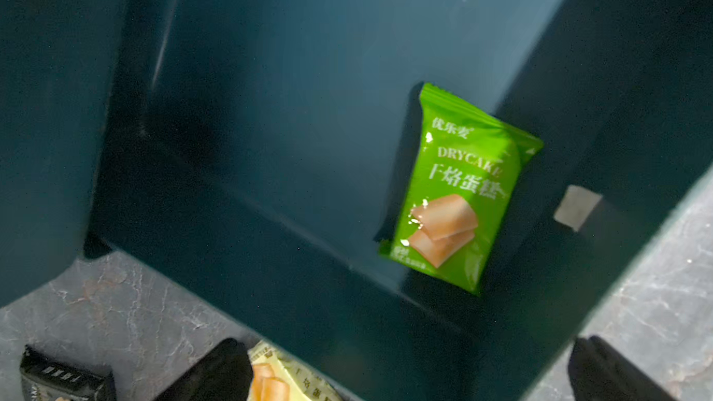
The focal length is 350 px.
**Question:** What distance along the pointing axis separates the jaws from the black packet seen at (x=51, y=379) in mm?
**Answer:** 83 millimeters

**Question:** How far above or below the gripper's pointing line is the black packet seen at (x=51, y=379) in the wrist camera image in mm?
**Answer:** Down: 145 millimeters

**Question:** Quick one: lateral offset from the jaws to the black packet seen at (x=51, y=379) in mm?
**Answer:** Left: 243 millimeters

